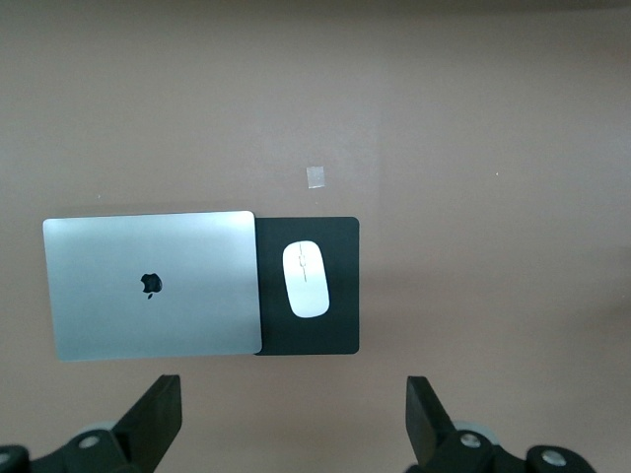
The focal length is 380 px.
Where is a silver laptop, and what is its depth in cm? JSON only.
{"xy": [143, 286], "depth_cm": 54.9}
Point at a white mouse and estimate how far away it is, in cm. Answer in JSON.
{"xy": [303, 265], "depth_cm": 54.4}
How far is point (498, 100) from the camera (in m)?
0.55
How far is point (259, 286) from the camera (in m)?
0.56
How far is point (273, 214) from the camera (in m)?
0.56
